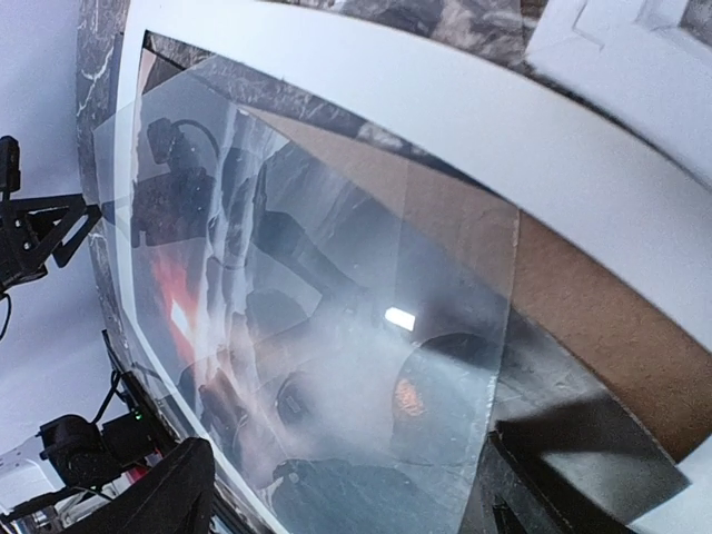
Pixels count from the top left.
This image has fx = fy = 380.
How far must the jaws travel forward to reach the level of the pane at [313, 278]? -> About 50 mm along the axis.
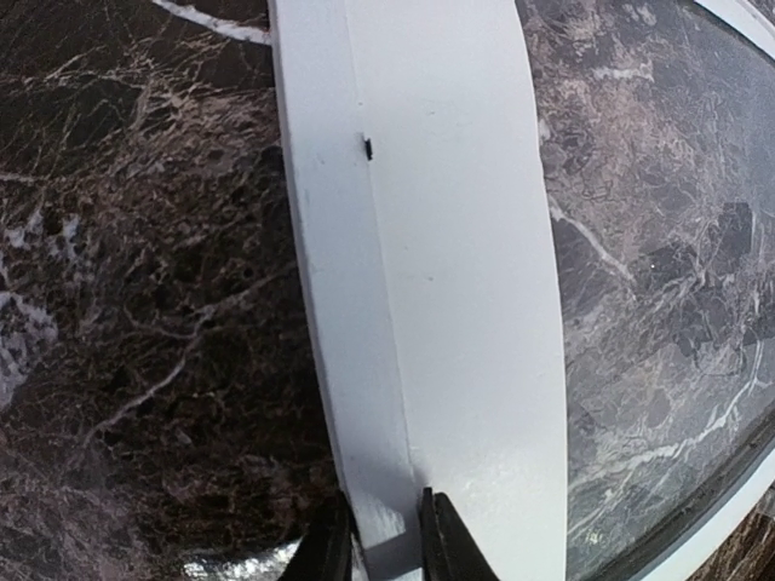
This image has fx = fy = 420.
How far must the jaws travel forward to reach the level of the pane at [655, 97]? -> About 89 mm along the axis.
